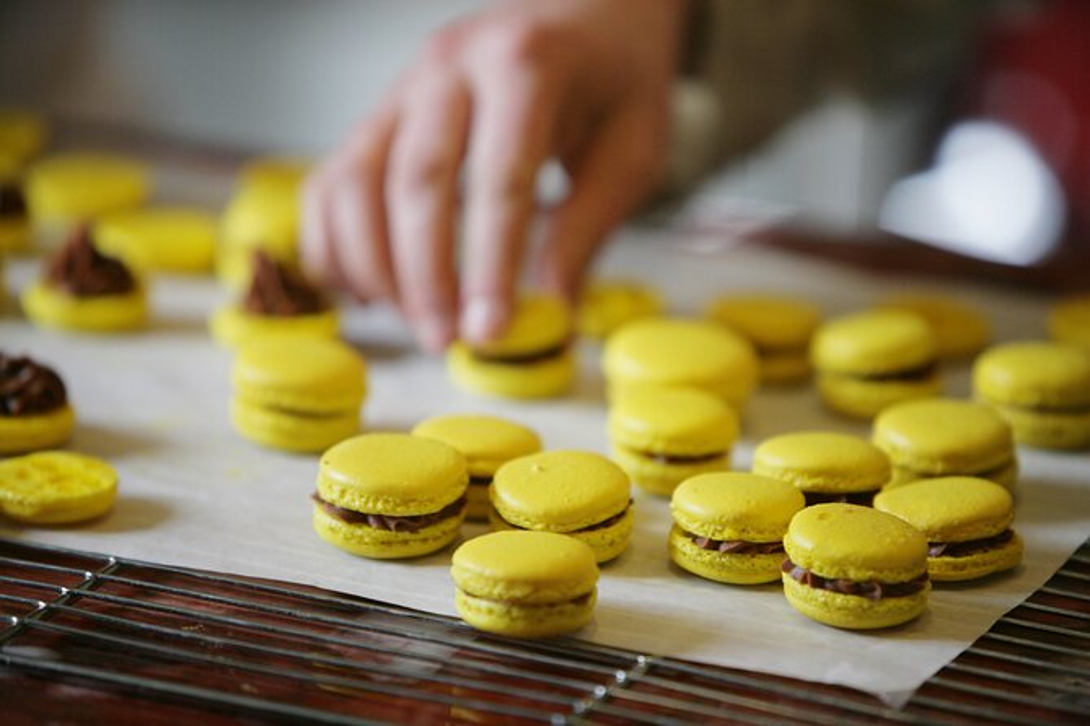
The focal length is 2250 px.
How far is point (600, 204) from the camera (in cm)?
88.6
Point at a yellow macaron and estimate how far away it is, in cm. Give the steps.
Location: (390, 495)
Opposite edges: (315, 500), (465, 490)
Span in the image = sqrt((465 - 315)^2 + (500 - 490)^2) = 150 px
Real span ≈ 4.5 cm
Depth = focal length * real span / span in the image = 2250 * 4.5 / 150 = 67.5 cm
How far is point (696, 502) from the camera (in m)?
0.669
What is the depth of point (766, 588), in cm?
66.6
